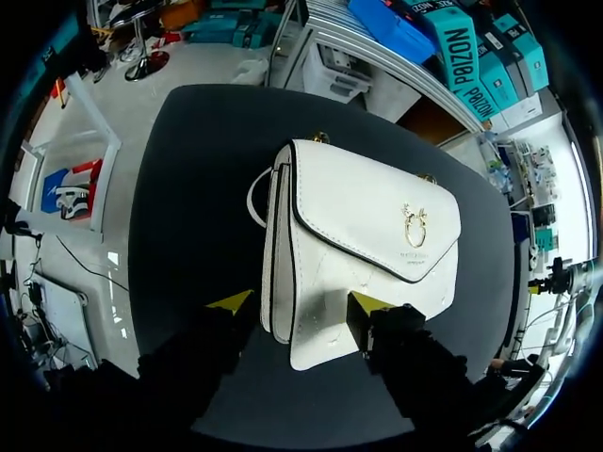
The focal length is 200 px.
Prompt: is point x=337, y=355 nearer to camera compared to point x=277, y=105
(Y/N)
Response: Y

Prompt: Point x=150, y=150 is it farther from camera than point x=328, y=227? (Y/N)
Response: Y

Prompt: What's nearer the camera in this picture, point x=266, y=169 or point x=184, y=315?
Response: point x=184, y=315

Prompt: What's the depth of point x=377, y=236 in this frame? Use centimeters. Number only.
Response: 12.2

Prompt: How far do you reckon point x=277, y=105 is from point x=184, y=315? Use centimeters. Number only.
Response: 22.2

